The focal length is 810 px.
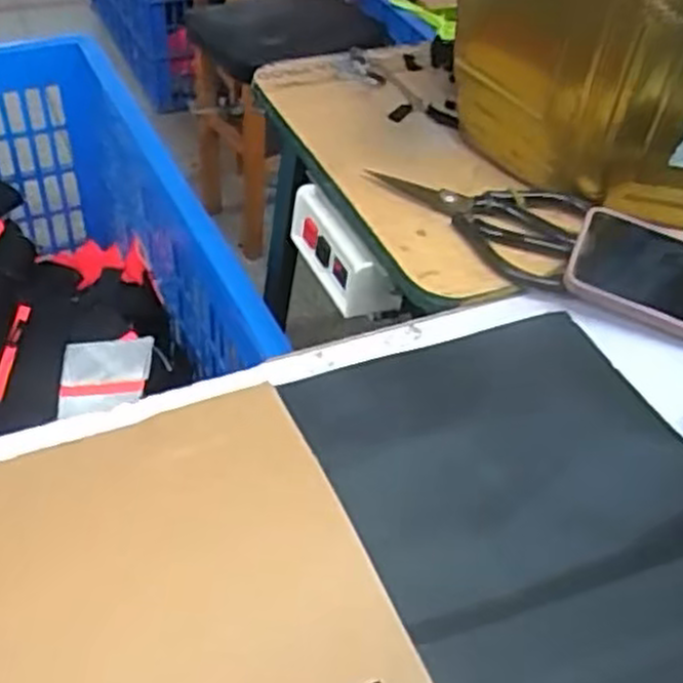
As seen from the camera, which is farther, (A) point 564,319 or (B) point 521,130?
(B) point 521,130

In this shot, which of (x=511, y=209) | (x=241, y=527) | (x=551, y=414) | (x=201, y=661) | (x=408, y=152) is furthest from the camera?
(x=408, y=152)

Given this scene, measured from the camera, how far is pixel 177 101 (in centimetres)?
201.5

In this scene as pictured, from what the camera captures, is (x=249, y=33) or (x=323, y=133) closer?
(x=323, y=133)

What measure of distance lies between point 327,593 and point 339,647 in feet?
0.080

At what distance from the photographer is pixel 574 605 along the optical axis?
0.371m

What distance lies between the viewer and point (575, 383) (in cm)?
47.3

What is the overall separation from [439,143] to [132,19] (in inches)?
60.70

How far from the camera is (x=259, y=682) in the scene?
330mm

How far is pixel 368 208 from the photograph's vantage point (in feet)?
1.880

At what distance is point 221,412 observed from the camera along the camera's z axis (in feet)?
1.388

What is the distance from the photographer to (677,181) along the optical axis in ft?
1.875

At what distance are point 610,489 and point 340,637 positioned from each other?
0.541 ft

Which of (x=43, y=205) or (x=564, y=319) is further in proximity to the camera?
(x=43, y=205)

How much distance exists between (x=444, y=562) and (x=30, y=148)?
3.185 feet

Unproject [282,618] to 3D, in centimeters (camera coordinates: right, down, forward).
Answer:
(-2.5, 11.9, 34.8)

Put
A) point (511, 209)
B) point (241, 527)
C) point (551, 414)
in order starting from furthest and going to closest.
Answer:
point (511, 209), point (551, 414), point (241, 527)

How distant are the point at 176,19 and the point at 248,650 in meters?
1.707

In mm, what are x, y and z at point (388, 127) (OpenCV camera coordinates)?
(38, -174, 659)

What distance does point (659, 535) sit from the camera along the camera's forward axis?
397 millimetres

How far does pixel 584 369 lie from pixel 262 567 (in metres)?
0.229

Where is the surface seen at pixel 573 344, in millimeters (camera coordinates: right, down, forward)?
(140, 1, 495)

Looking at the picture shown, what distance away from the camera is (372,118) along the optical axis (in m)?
0.671
